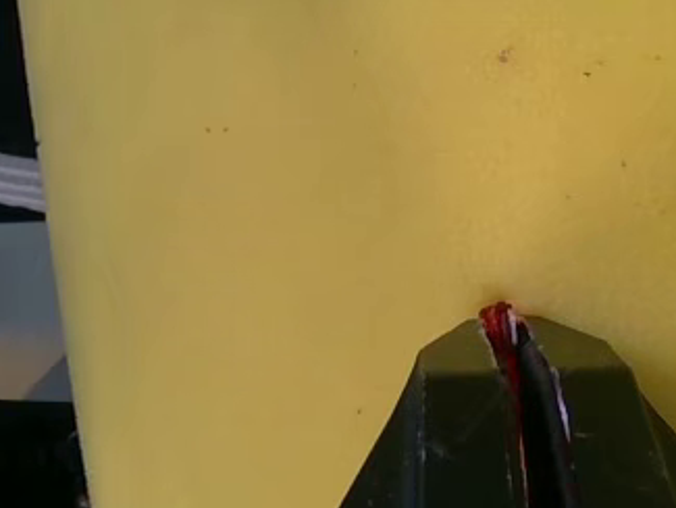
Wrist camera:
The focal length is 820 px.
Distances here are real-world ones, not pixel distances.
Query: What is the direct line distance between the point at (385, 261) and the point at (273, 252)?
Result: About 1.2 inches
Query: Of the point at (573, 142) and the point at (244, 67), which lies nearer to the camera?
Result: The point at (573, 142)
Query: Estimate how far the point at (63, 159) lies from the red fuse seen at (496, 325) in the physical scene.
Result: About 6.8 inches
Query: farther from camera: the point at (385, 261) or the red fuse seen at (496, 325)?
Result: The point at (385, 261)
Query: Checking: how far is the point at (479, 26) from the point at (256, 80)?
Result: About 2.2 inches
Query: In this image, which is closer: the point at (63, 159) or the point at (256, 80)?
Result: The point at (256, 80)
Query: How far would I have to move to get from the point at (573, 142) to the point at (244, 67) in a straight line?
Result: About 3.2 inches
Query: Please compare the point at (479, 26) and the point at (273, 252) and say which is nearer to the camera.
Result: The point at (479, 26)
